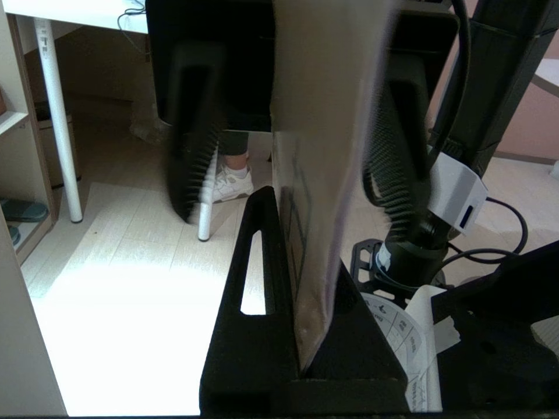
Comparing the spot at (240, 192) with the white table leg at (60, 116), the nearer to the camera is the white table leg at (60, 116).
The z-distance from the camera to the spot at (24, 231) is 115 centimetres.
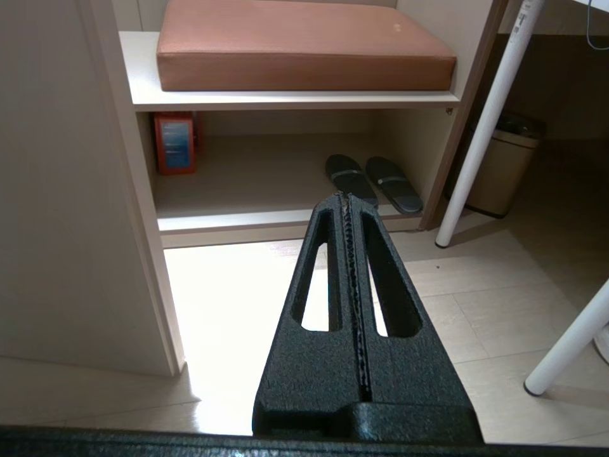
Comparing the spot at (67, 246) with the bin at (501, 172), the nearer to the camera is the spot at (67, 246).
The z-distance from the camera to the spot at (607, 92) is 174 centimetres.
